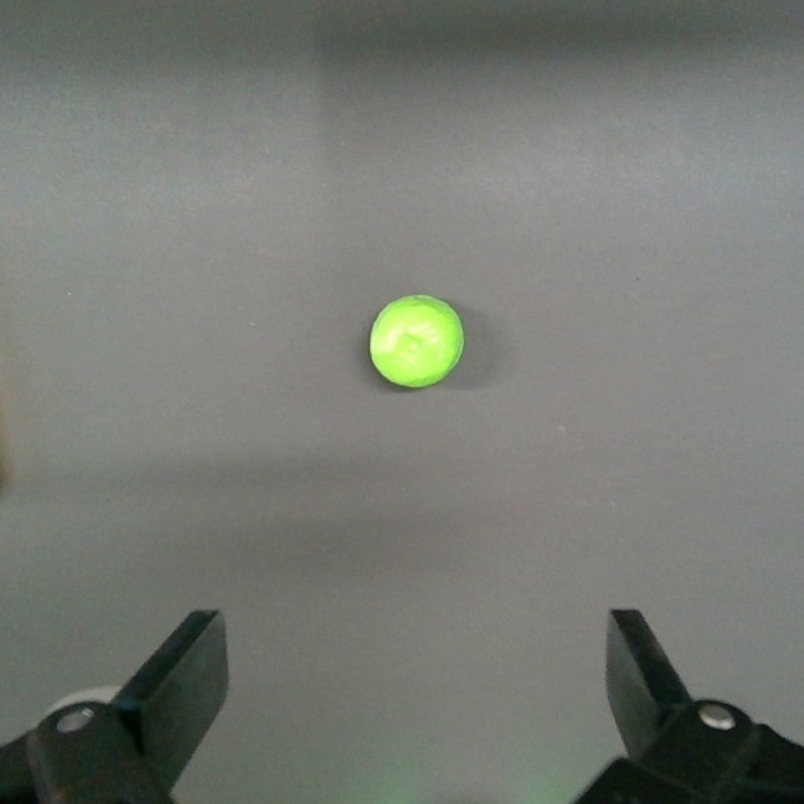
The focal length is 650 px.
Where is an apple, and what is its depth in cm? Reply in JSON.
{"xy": [417, 342], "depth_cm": 51.1}
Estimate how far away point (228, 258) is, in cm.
56.3
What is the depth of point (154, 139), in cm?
54.3
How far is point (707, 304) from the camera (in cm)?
56.2
